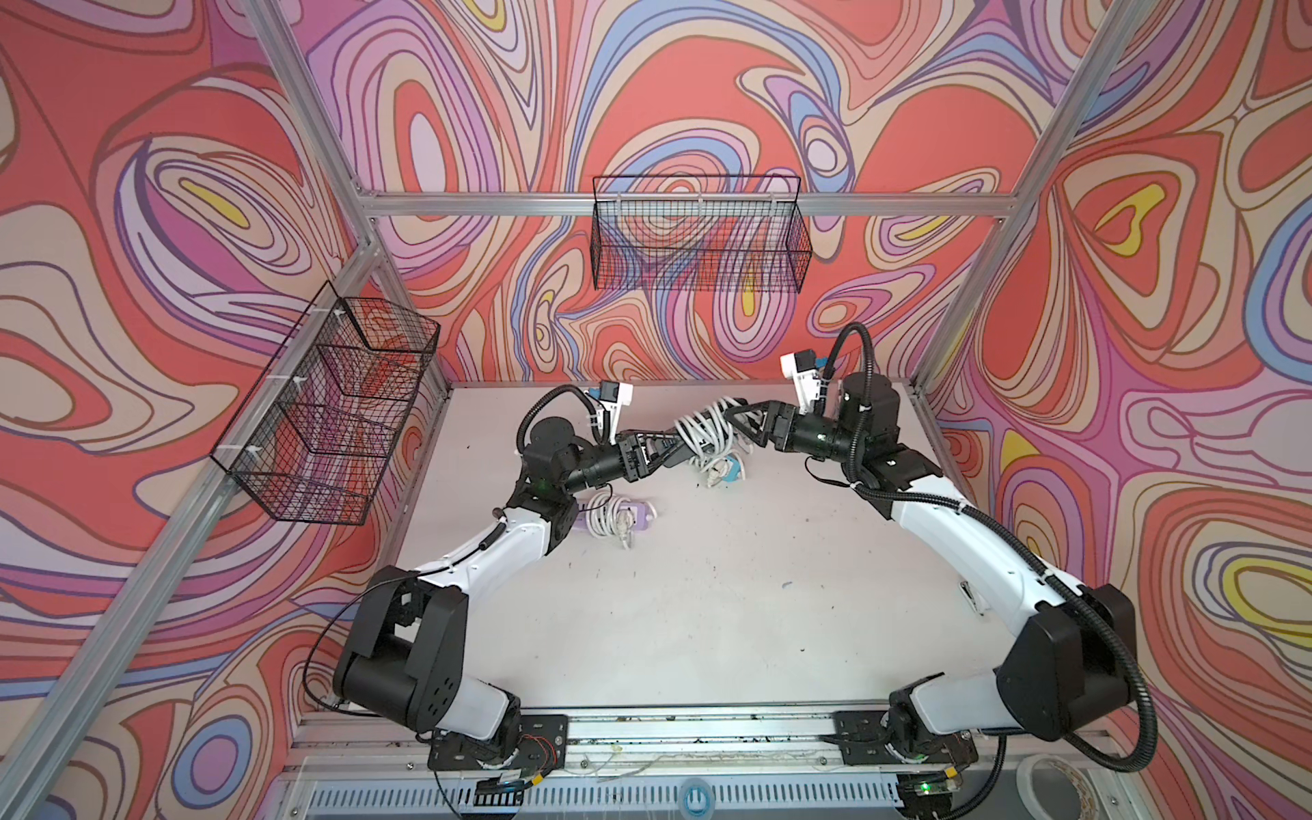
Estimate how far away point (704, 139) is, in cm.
85.7
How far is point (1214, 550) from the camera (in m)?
0.60
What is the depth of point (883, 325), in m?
1.15
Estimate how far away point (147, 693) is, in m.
0.54
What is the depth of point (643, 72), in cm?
78.6
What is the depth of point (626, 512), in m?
0.91
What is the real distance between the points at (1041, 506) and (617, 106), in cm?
99.0
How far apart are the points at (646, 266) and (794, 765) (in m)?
0.91
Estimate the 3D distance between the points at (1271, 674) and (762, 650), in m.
0.58
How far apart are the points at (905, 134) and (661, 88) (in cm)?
41.7
